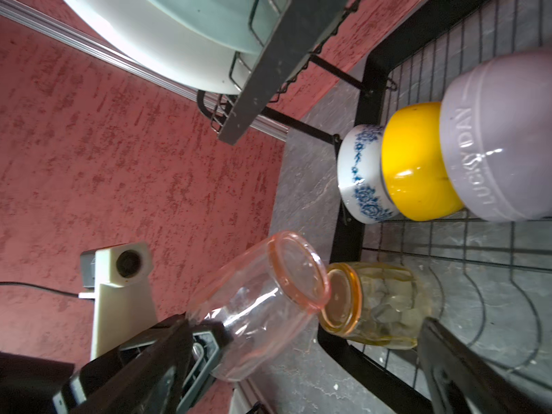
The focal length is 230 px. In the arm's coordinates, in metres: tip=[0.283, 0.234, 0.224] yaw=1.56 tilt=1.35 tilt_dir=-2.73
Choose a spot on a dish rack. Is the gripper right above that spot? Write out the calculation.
Dish rack: at (532, 286)
Where the gripper would land: (538, 354)
Error right in the picture ≈ 0.018 m, ignoring height (the point only appears left of the landing spot because of the viewpoint)
Error up in the picture ≈ 0.043 m
Picture right, in the arm's axes = (cos(yaw), sin(yaw)) = (cos(1.56), sin(1.56)) = (0.011, 1.000)
Picture up, in the arm's axes = (-sin(yaw), cos(yaw)) = (-1.000, 0.011)
Move = error right × picture right + error up × picture up = 0.018 × (0.011, 1.000) + 0.043 × (-1.000, 0.011) = (-0.043, 0.018) m
Target = tip + move = (0.283, 0.234) + (-0.043, 0.018) = (0.240, 0.252) m
Distance to move = √((-0.043)² + 0.018²) = 0.047 m
Lined up (within 0.02 m)? 0.047 ≥ 0.02, so no
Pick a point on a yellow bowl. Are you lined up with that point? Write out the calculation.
Yellow bowl: at (420, 188)
Where the gripper would land: (538, 354)
Error right in the picture ≈ 0.008 m, ignoring height (the point only appears left of the landing spot because of the viewpoint)
Error up in the picture ≈ 0.110 m
Picture right, in the arm's axes = (cos(yaw), sin(yaw)) = (cos(1.56), sin(1.56)) = (0.011, 1.000)
Picture up, in the arm's axes = (-sin(yaw), cos(yaw)) = (-1.000, 0.011)
Move = error right × picture right + error up × picture up = 0.008 × (0.011, 1.000) + 0.110 × (-1.000, 0.011) = (-0.110, 0.009) m
Target = tip + move = (0.283, 0.234) + (-0.110, 0.009) = (0.173, 0.243) m
Distance to move = √((-0.110)² + 0.009²) = 0.110 m
Lined up (within 0.02 m)? 0.110 ≥ 0.02, so no
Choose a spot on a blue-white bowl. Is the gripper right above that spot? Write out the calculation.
Blue-white bowl: at (365, 196)
Where the gripper would land: (538, 354)
Error right in the picture ≈ -0.048 m
Error up in the picture ≈ 0.137 m
Picture right, in the arm's axes = (cos(yaw), sin(yaw)) = (cos(1.56), sin(1.56)) = (0.011, 1.000)
Picture up, in the arm's axes = (-sin(yaw), cos(yaw)) = (-1.000, 0.011)
Move = error right × picture right + error up × picture up = -0.048 × (0.011, 1.000) + 0.137 × (-1.000, 0.011) = (-0.138, -0.046) m
Target = tip + move = (0.283, 0.234) + (-0.138, -0.046) = (0.145, 0.188) m
Distance to move = √((-0.138)² + (-0.046)²) = 0.145 m
Lined up (within 0.02 m)? 0.145 ≥ 0.02, so no
